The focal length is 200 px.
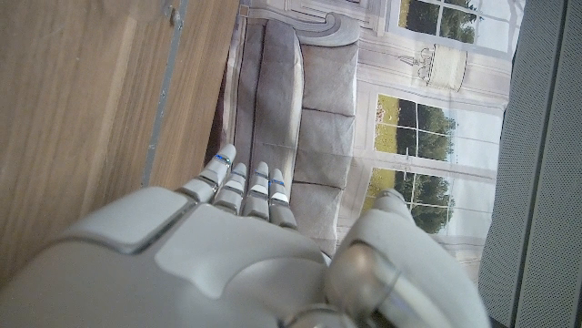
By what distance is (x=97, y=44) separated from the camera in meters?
0.154

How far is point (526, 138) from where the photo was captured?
1148 millimetres

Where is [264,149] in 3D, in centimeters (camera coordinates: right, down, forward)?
(-8.2, -5.4, 55.5)

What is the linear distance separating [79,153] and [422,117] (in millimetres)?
705

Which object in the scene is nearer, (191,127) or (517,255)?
(191,127)

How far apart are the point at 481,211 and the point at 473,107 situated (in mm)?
295

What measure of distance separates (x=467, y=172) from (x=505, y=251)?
2.931ft

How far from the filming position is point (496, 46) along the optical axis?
61.8 cm

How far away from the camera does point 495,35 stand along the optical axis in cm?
61.8

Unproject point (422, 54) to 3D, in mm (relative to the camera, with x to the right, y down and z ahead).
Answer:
(380, -319, 597)

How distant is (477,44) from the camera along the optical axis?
2.010ft

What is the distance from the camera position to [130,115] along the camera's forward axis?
8.18 inches

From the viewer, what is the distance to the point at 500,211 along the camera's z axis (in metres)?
1.158

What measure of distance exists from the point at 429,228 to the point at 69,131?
28.64 inches

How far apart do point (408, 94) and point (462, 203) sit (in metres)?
0.341

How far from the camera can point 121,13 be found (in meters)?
0.170

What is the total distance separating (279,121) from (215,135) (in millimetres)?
173

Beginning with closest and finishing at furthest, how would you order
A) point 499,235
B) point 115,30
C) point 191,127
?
1. point 115,30
2. point 191,127
3. point 499,235

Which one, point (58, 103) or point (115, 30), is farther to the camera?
point (115, 30)

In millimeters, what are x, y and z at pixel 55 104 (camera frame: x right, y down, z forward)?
(-158, -41, 134)

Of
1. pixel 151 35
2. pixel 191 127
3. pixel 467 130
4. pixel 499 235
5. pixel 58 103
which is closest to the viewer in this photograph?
pixel 58 103

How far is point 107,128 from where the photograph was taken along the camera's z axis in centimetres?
18.2
